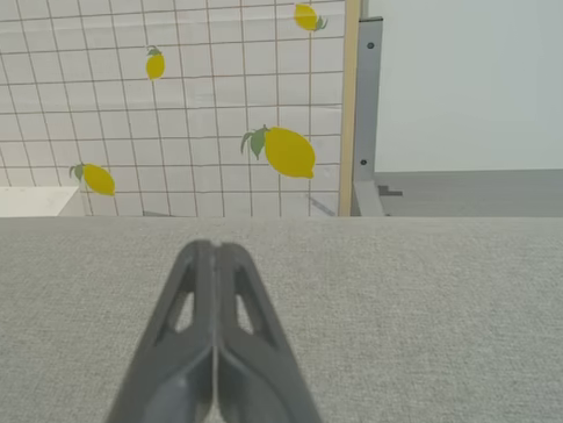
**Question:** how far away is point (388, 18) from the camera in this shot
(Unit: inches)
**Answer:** 40.0 in

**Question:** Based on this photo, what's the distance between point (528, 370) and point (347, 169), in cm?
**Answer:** 68.3 cm

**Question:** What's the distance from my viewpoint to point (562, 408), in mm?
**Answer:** 281 mm

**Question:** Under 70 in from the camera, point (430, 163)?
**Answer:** yes

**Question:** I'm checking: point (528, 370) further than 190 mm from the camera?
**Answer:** yes

